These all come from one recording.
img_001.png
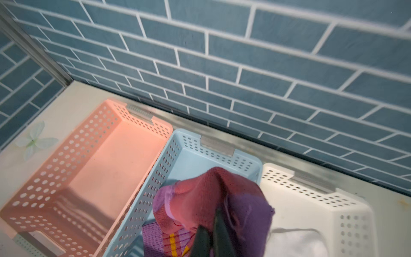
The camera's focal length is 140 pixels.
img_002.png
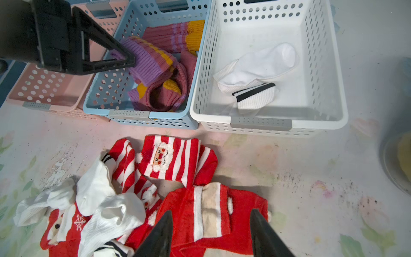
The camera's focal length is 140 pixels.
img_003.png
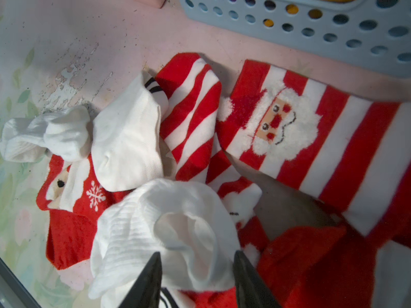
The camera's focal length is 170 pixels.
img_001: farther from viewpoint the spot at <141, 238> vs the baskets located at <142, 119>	baskets located at <142, 119>
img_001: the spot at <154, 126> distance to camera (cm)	38
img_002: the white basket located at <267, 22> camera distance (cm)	35
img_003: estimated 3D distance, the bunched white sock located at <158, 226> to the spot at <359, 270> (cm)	12
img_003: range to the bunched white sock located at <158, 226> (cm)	10
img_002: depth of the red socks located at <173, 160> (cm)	28
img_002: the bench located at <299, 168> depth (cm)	25
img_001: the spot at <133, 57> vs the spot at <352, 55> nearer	spot at <352, 55>
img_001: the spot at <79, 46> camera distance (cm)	37
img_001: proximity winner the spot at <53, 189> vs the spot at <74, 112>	spot at <53, 189>
